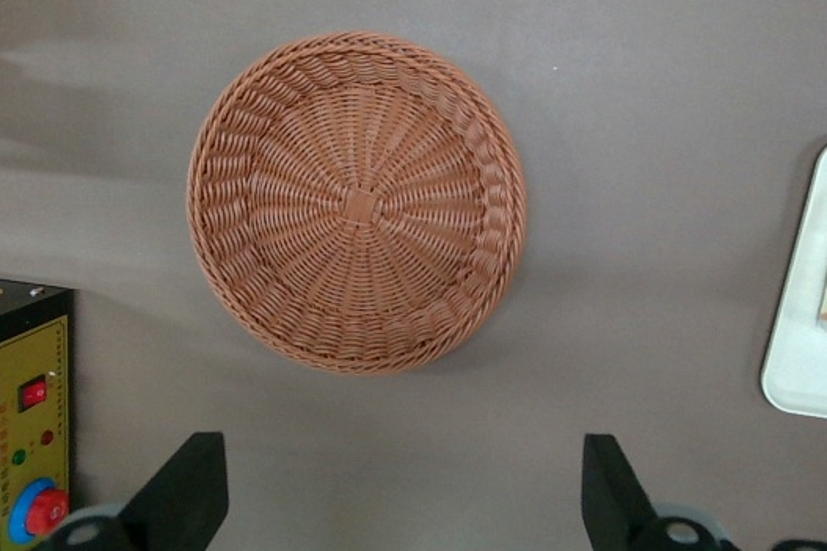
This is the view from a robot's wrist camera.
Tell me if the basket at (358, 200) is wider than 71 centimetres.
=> no
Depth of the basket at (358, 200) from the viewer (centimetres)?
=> 56.0 centimetres, roughly.
